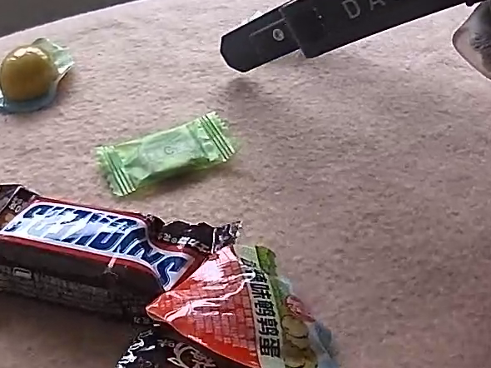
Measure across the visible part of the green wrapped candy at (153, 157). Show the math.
True size ≈ 4.8 cm
Edge pixels: (103, 174), (229, 132)
Size in the image = sqrt((229 - 103)^2 + (174 - 132)^2) = 133 px
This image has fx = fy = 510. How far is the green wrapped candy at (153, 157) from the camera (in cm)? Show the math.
Distance = focal length * true size / size in the image = 510 * 4.8 / 133 = 18.4 cm
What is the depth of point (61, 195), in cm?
17.1
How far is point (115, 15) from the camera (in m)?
0.257
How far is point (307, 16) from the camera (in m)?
0.148
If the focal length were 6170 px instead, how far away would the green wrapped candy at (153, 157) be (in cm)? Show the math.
Distance = focal length * true size / size in the image = 6170 * 4.8 / 133 = 222.7 cm
